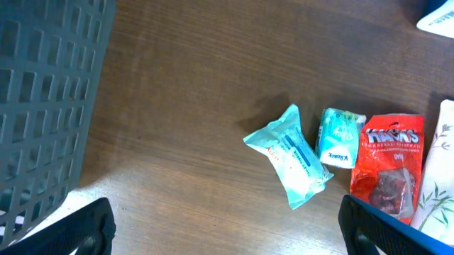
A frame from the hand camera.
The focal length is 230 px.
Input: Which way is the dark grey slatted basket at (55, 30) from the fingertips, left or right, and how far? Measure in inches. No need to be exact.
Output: left by 6 inches
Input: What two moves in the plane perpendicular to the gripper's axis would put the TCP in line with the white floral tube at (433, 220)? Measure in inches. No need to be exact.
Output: right by 11 inches and down by 7 inches
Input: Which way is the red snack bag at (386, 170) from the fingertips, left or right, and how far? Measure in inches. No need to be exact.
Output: right by 8 inches
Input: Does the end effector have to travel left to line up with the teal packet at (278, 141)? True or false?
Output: false
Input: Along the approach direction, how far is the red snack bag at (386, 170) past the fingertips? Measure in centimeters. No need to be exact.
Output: 18 centimeters
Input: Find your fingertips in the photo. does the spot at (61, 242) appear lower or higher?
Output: lower
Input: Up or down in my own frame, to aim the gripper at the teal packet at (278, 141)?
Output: down
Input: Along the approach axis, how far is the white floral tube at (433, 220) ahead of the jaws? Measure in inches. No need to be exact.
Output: 6 inches
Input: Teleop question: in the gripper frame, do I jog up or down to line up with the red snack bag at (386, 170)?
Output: down
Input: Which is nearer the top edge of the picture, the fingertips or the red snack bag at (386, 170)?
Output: the red snack bag at (386, 170)
